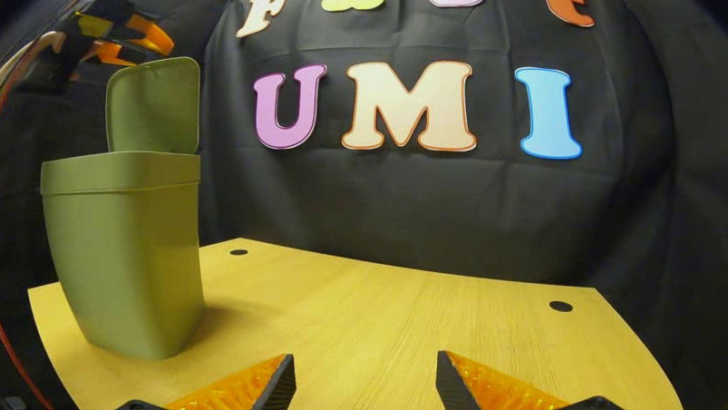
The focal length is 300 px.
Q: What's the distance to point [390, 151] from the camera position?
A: 75.0 cm
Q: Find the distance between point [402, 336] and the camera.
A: 37.1 cm
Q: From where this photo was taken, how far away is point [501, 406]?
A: 7.3 cm
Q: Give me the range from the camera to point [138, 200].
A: 23.1 cm
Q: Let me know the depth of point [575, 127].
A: 56.3 cm
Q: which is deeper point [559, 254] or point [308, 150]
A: point [308, 150]
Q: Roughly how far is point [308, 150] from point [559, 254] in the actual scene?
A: 74.2 cm
